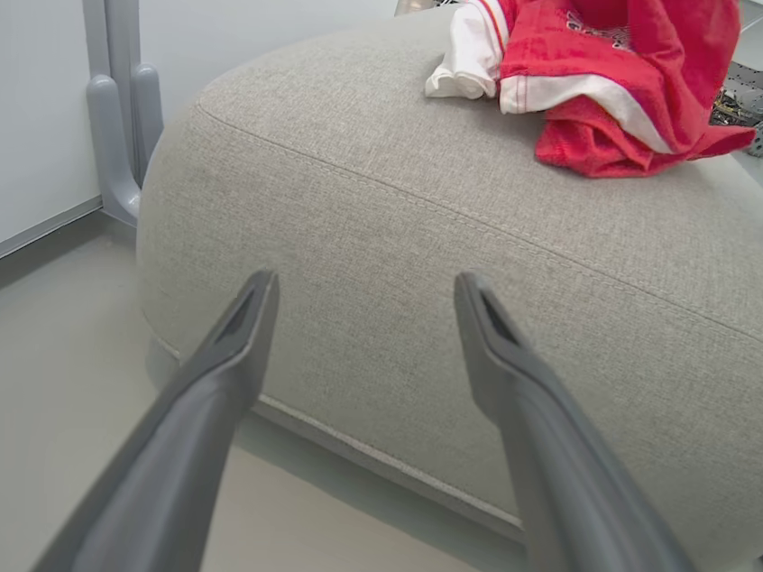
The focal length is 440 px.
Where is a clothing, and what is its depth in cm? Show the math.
Position in the image: (614, 59)
Endpoints: (439, 64), (729, 64)
Size in the image = 729 - 439 = 290 px
Real size ≈ 18.8 cm
Distance = focal length * real size / size in the image = 440 * 18.8 / 290 = 28.5 cm
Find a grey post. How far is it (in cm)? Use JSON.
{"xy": [114, 133], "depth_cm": 53.8}
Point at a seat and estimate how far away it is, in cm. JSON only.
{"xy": [497, 249], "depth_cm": 25.8}
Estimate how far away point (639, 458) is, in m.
0.265
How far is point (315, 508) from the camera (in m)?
0.418
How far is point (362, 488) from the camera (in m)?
0.442
